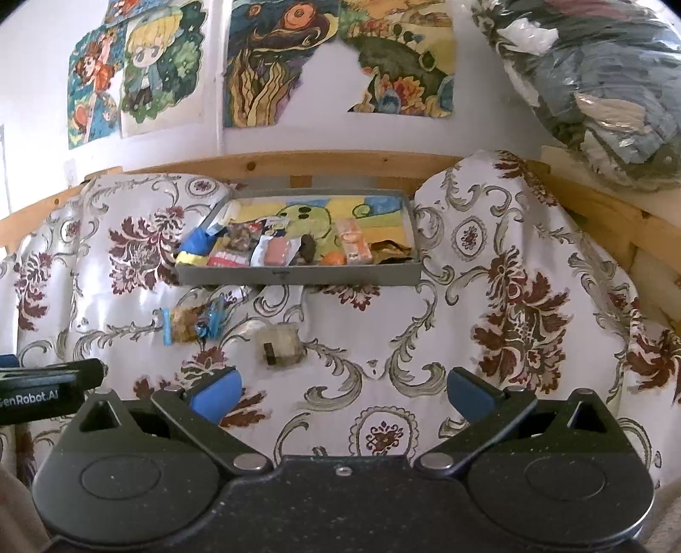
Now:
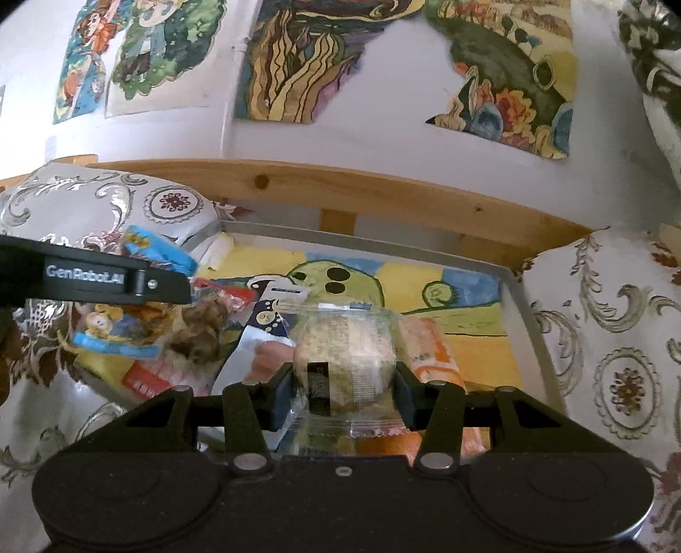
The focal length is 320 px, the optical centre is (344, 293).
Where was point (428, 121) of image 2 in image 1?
[349, 110]
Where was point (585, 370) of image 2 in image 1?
[445, 233]
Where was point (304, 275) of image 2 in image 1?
[286, 213]
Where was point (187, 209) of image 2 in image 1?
[211, 188]
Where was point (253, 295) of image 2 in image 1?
[260, 226]
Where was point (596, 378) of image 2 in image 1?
[453, 235]
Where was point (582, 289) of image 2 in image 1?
[447, 193]
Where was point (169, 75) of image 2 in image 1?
[170, 102]
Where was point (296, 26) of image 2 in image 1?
[255, 60]
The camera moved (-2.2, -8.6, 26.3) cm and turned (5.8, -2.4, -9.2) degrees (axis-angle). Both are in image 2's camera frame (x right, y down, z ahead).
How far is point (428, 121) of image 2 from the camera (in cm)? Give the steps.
In image 1: (349, 110)
Lens distortion: too large to triangulate
Depth ≈ 40.1 cm
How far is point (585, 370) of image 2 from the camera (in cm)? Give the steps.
In image 1: (445, 233)
Lens distortion: too large to triangulate
Depth ≈ 21.5 cm
